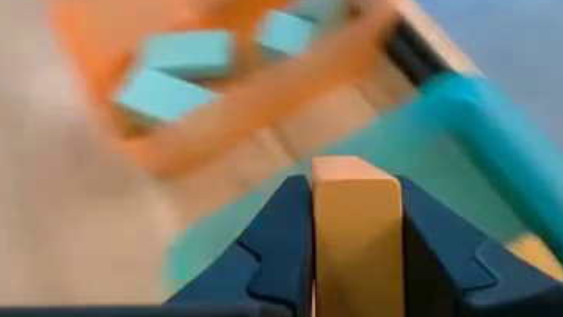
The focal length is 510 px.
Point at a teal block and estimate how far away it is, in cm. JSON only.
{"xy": [284, 36], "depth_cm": 33.2}
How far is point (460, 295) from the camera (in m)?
0.06
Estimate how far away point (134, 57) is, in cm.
37.2
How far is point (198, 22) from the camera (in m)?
0.38
